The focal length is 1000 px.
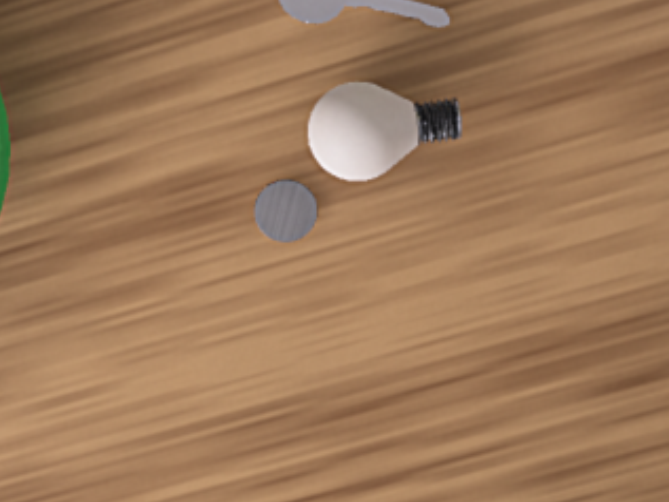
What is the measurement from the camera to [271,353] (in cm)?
35.0

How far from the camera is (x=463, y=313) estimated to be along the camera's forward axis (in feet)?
1.151

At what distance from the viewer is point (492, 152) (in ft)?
1.113

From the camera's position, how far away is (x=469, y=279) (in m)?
0.348

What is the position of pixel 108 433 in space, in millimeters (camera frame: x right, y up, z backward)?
(-81, -65, -354)

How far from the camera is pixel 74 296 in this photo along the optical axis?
342 mm

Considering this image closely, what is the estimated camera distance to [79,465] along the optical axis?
356mm

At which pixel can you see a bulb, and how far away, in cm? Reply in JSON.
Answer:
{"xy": [374, 129], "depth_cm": 30.5}

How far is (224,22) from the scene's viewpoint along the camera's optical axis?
32.5 centimetres

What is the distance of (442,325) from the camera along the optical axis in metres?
0.351

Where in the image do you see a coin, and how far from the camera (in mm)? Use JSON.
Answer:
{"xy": [285, 209], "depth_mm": 338}
